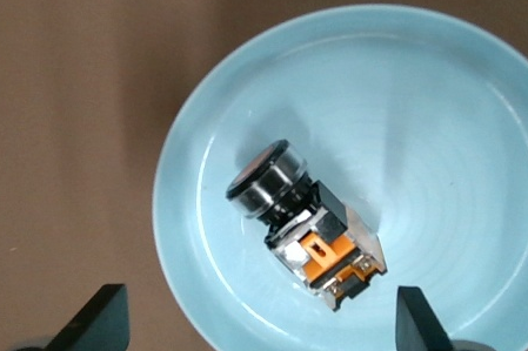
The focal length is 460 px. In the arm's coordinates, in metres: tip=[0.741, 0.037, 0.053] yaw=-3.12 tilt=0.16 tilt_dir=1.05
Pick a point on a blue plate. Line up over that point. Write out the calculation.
Blue plate: at (422, 120)
Going straight down, the gripper lands at: (280, 239)
Offset right in the picture ~ 0.063 m
Offset up in the picture ~ 0.060 m
Picture right, in the arm's axes = (cos(yaw), sin(yaw)) = (cos(-3.12), sin(-3.12)) = (-1.000, -0.022)
Picture up, in the arm's axes = (-sin(yaw), cos(yaw)) = (0.022, -1.000)
Move = offset right * picture right + offset up * picture up = 0.063 * (-1.000, -0.022) + 0.060 * (0.022, -1.000) = (-0.062, -0.061) m
Goal = tip + move = (0.741, 0.037) + (-0.062, -0.061) = (0.679, -0.024) m
Length of the move = sqrt((-0.062)**2 + (-0.061)**2) = 0.087 m
Lined up before moving (within 0.02 m)? 0.087 >= 0.02, so no
